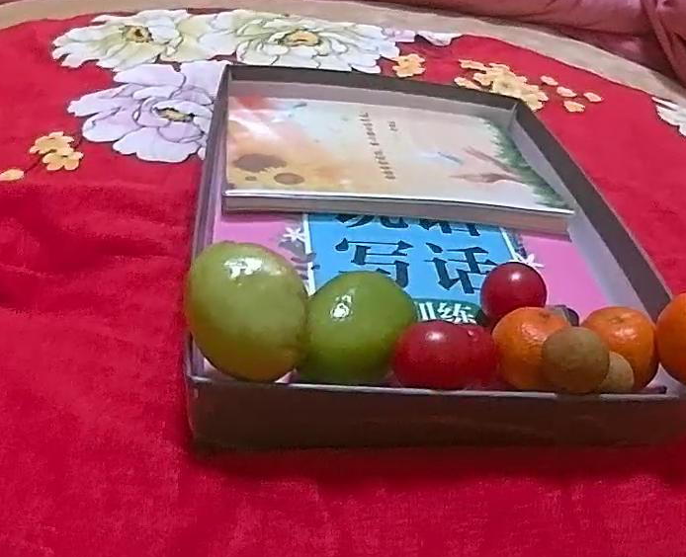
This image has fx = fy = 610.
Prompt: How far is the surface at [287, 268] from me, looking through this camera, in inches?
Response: 7.8

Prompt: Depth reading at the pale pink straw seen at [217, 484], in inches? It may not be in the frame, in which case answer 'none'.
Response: none

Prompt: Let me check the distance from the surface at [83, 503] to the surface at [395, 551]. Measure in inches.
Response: 4.3

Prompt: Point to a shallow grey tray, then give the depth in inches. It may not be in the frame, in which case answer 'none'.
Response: [446, 425], 8.5 inches

